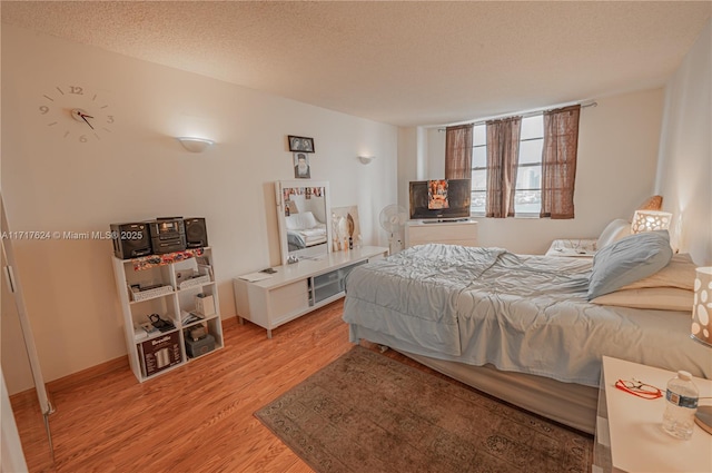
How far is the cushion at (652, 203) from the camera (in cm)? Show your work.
Edge pixels: (638, 207), (661, 207)
True size ≈ 25.1 cm
Size in pixels = 661 - 638 = 23 px
Focal length ≈ 300 px
Depth = focal length · true size / size in pixels = 300 · 25.1 / 23 = 327.4 cm
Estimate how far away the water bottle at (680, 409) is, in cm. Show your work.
Edge pixels: (685, 371), (677, 439)
True size ≈ 22.7 cm
Size in pixels = √((685 - 677)² + (439 - 371)²) = 68 px
Depth = focal length · true size / size in pixels = 300 · 22.7 / 68 = 100.1 cm
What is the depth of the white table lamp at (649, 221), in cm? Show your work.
Edge pixels: (631, 221), (671, 221)
True size ≈ 37.4 cm
Size in pixels = 671 - 631 = 40 px
Depth = focal length · true size / size in pixels = 300 · 37.4 / 40 = 280.5 cm
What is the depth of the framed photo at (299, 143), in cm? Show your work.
Edge pixels: (288, 143), (314, 145)
True size ≈ 33.3 cm
Size in pixels = √((314 - 288)² + (145 - 143)²) = 26 px
Depth = focal length · true size / size in pixels = 300 · 33.3 / 26 = 384.2 cm
